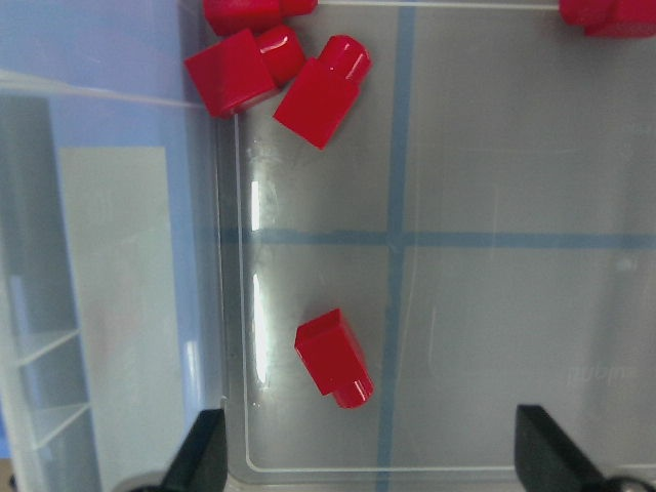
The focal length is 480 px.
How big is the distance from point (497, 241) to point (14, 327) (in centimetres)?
26.6

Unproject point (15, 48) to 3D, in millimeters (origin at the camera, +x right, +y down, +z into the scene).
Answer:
(-88, -56, 132)

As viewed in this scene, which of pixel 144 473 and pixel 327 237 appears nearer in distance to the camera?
pixel 144 473

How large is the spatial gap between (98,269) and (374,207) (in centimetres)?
17.4

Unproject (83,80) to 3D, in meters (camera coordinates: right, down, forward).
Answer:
(-0.085, -0.058, 0.164)

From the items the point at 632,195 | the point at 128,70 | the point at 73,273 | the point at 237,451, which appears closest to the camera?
the point at 73,273

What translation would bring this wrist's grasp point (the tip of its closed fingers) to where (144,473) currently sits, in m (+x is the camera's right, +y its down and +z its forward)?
(-0.097, 0.045, 0.055)

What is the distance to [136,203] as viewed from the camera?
20.3 cm

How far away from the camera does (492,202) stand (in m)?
0.304

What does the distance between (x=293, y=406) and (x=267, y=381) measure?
0.026 metres

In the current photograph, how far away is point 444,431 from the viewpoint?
0.340 meters

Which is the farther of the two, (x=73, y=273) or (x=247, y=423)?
(x=247, y=423)

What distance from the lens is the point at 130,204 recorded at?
0.198m

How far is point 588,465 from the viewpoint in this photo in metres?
0.111

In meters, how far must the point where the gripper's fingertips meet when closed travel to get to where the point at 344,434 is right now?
0.194

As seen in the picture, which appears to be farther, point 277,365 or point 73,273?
point 277,365

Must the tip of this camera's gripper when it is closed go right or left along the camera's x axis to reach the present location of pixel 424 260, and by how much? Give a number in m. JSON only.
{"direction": "right", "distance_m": 0.049}

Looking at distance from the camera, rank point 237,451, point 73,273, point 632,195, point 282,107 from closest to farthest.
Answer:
point 73,273, point 282,107, point 632,195, point 237,451

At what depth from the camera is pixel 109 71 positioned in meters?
0.179

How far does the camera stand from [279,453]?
0.340 meters

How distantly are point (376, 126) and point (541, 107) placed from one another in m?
0.102

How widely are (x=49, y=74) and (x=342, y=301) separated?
215mm

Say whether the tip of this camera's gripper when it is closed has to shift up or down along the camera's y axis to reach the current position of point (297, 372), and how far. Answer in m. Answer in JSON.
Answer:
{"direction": "down", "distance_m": 0.028}

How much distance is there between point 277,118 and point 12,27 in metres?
0.140

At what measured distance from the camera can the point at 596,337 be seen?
327mm

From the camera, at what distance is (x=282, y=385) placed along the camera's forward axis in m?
0.329

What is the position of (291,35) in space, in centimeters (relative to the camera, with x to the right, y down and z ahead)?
(-2.1, -11.2, 25.1)
